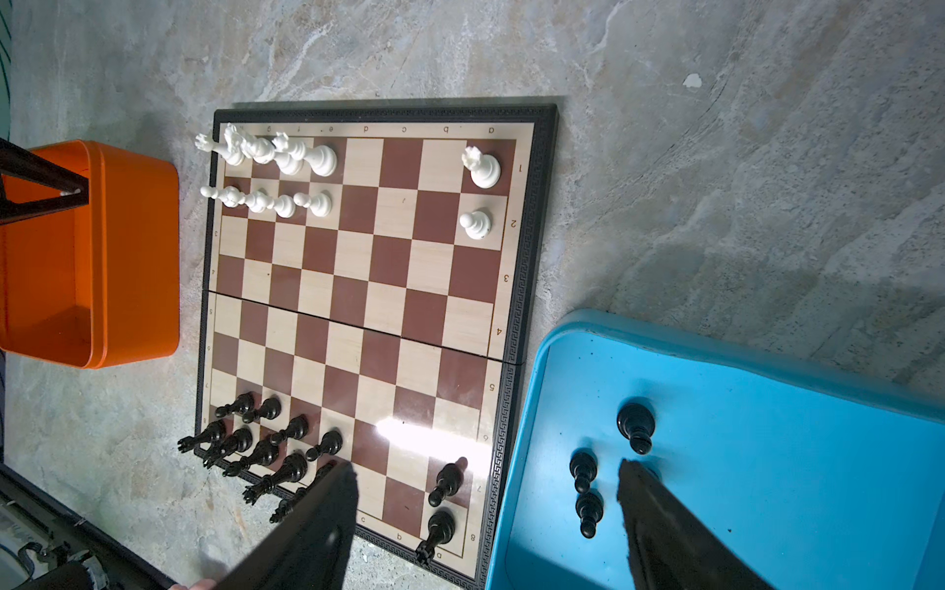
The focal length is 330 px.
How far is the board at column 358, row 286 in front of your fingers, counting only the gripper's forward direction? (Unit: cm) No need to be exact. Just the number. 15
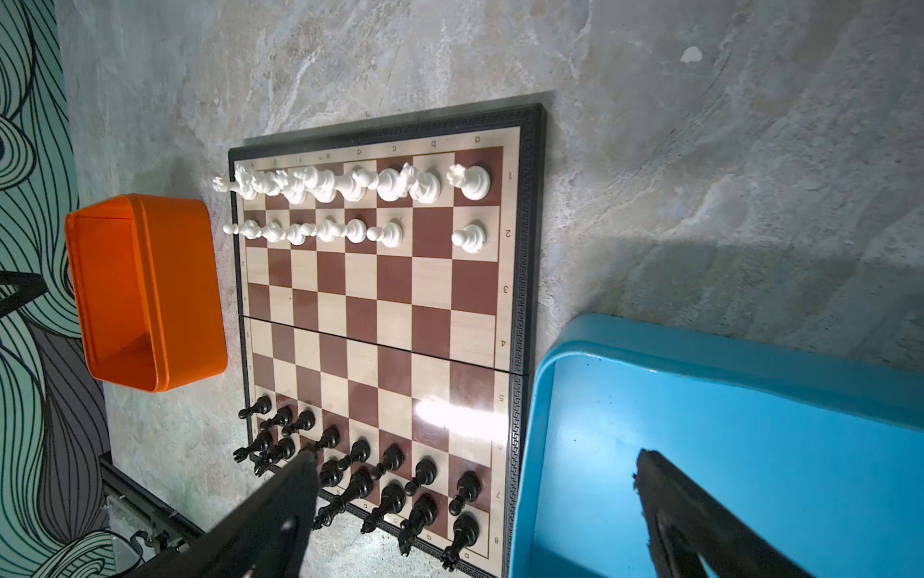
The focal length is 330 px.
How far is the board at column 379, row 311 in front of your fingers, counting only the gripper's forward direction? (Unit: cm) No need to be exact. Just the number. 14
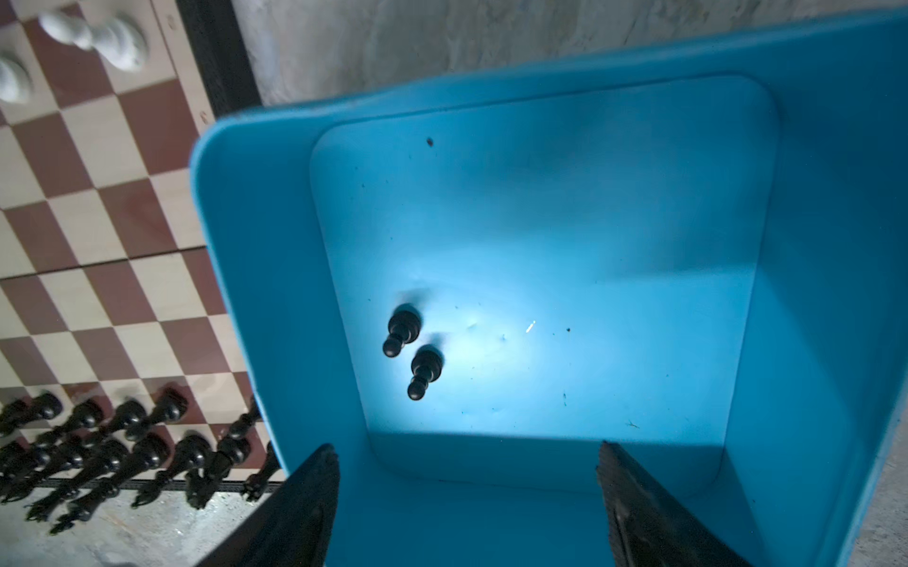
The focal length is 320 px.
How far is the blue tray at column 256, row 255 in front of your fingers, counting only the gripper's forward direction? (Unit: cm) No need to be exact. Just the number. 4
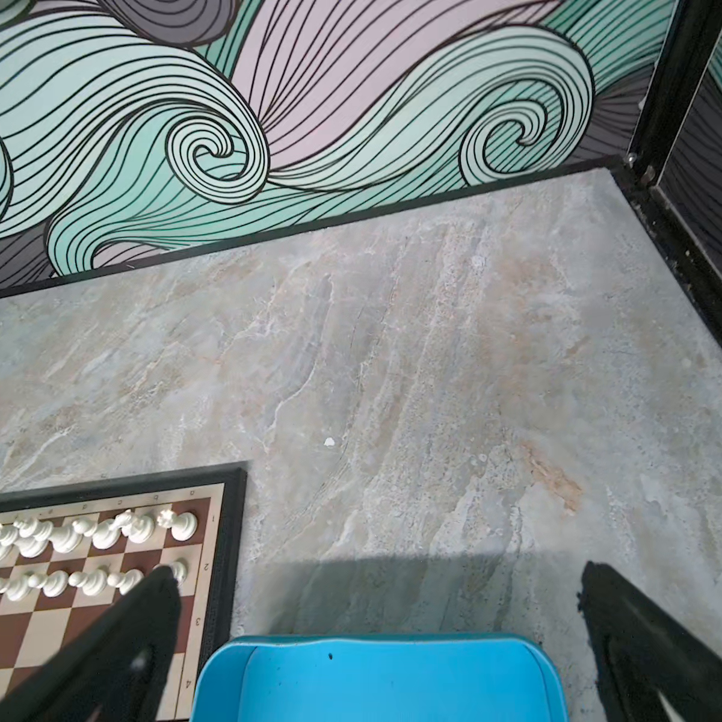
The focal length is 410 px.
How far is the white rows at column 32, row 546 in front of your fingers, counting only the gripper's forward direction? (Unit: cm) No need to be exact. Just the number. 16
